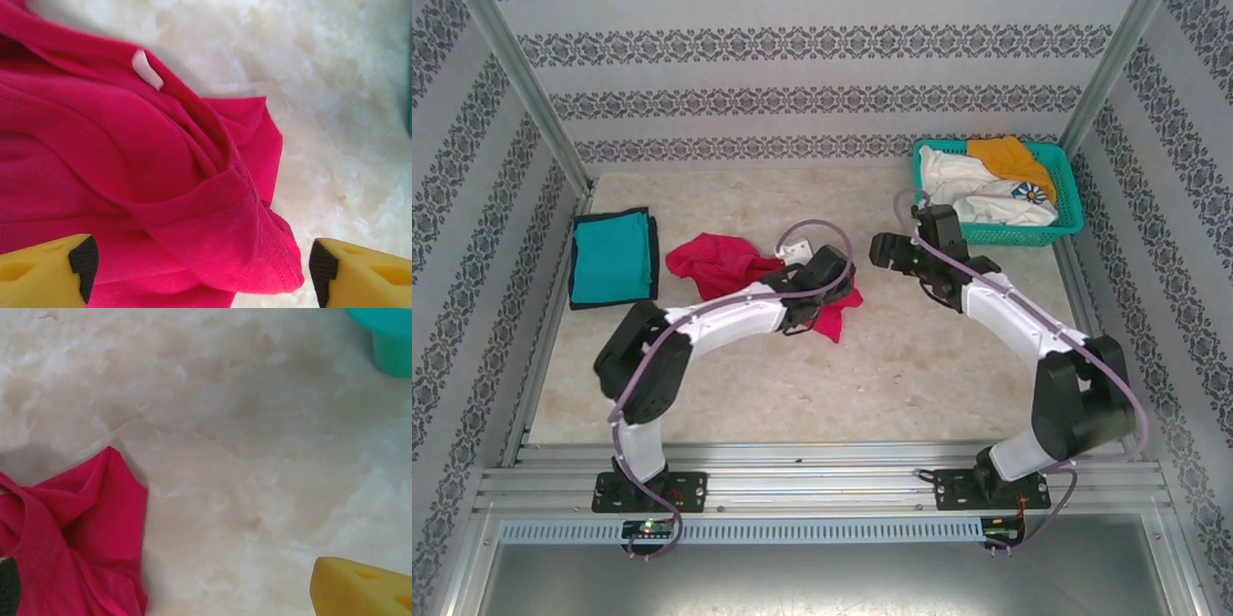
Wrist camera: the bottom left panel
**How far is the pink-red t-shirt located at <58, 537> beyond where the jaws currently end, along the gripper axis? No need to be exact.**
12cm.

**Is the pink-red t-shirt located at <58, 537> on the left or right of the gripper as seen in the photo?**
Left.

